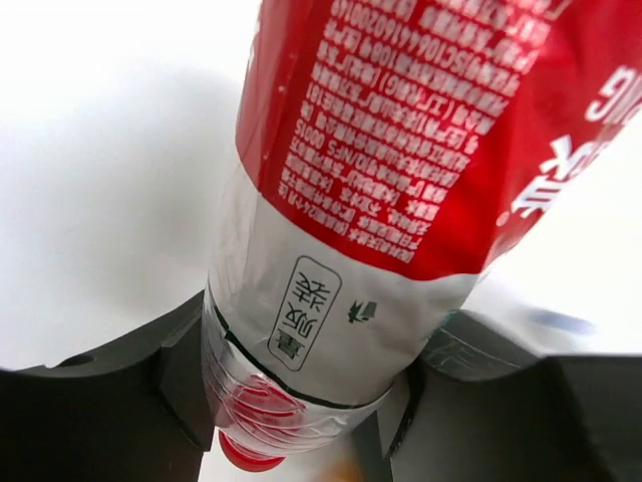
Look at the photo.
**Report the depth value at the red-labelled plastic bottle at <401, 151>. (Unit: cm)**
The depth is 5.6cm.

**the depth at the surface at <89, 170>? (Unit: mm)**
262mm.

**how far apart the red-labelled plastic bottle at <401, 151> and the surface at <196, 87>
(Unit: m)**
roughly 0.240m

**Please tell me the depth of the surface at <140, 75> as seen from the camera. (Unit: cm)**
Approximately 25.0cm.

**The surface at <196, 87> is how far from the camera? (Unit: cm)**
It's about 25.9cm away.

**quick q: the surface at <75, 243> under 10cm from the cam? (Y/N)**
N

